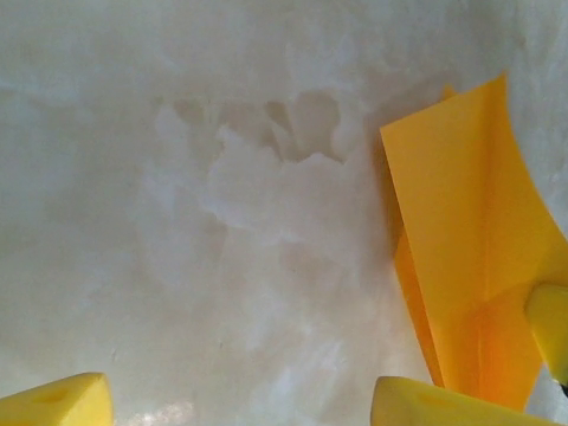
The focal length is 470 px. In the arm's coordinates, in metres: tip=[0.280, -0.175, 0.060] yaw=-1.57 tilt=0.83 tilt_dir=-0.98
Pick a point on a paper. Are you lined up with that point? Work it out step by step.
Paper: at (472, 213)
Spot straight below the gripper: (127, 347)
Gap right in the picture ≈ 0.164 m
Gap up in the picture ≈ 0.038 m
Picture right, in the arm's axes = (cos(yaw), sin(yaw)) = (cos(-1.57), sin(-1.57)) = (0.001, -1.000)
Picture up, in the arm's axes = (-sin(yaw), cos(yaw)) = (1.000, 0.001)
Move = gap right × picture right + gap up × picture up = 0.164 × (0.001, -1.000) + 0.038 × (1.000, 0.001) = (0.038, -0.164) m
New position = tip + move = (0.280, -0.175) + (0.038, -0.164) = (0.318, -0.339) m
Distance to move = √(0.038² + (-0.164)²) = 0.168 m
Lined up (within 0.02 m)? 0.168 ≥ 0.02, so no
